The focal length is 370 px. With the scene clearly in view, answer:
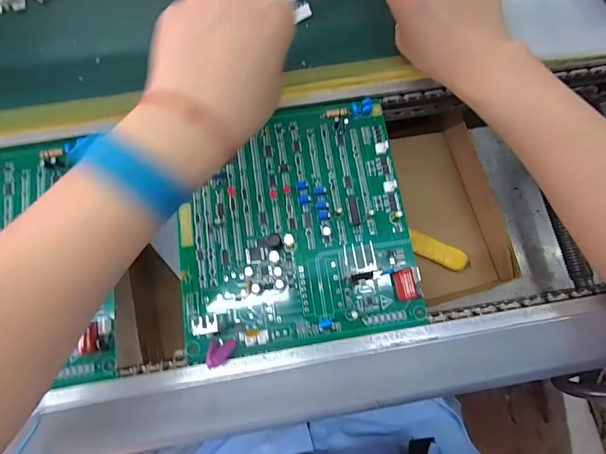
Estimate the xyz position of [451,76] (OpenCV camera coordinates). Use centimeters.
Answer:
(10.7, -10.8, 25.8)

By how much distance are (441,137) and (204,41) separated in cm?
31.5

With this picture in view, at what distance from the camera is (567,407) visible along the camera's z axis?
1.598 feet

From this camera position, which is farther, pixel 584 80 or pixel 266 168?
pixel 584 80

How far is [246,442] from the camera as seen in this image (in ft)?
1.20

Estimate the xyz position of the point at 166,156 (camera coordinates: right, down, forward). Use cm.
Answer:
(-6.1, -3.2, 16.3)

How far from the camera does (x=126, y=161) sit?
161 millimetres

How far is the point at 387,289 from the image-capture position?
27.6cm

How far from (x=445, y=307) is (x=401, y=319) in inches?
5.05

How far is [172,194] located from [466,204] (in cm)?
32.7

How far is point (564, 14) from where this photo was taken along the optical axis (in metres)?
0.30

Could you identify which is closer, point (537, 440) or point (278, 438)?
point (278, 438)

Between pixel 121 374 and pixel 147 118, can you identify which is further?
pixel 121 374

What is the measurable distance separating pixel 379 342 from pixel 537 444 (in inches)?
18.69

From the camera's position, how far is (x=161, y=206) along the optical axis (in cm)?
17.3

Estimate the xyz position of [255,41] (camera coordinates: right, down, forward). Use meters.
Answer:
(-0.024, -0.092, 0.178)

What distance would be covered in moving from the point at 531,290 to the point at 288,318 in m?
0.27

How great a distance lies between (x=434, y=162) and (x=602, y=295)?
205mm

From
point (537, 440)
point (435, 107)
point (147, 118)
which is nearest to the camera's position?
point (147, 118)

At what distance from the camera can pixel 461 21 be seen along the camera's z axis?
0.24 metres

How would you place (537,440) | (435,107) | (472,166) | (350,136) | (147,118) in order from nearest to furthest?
(147,118), (350,136), (435,107), (472,166), (537,440)

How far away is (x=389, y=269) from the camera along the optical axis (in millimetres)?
279

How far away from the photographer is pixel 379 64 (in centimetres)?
30.2
